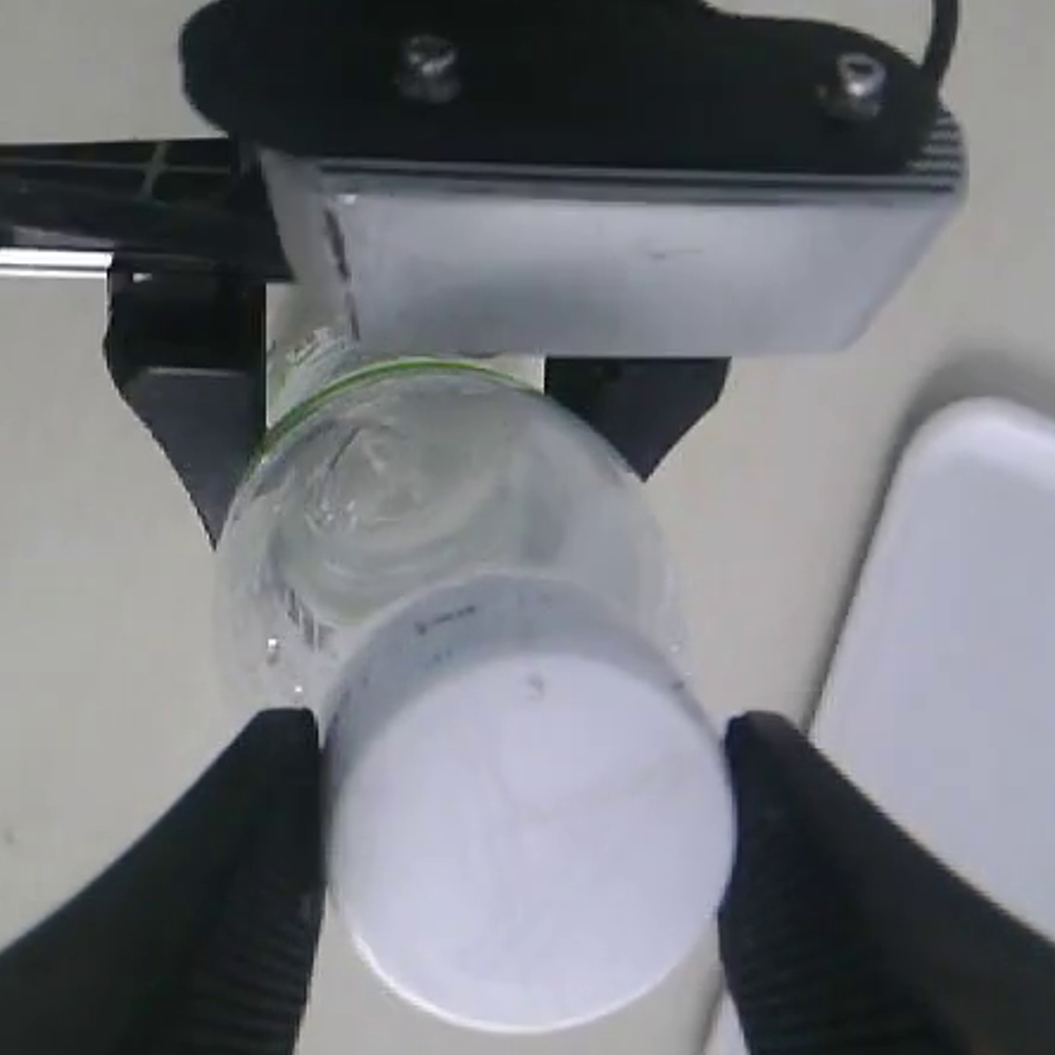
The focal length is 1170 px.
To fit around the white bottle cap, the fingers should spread 3.7 centimetres.
